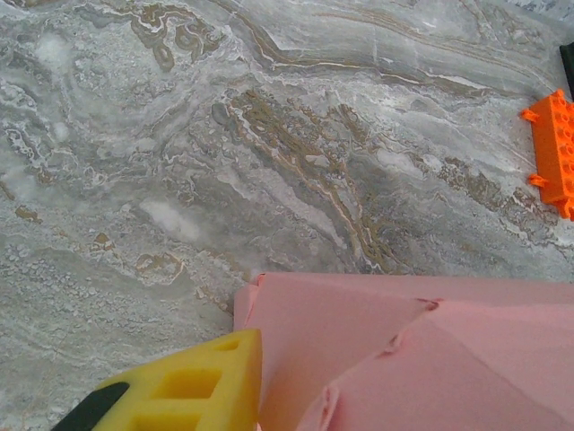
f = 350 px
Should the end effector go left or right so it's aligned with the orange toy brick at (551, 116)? Right.
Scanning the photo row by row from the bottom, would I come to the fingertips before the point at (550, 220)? Yes.
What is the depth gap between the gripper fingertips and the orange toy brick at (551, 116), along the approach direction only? 9.4 in.
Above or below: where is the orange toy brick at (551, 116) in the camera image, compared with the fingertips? Above.
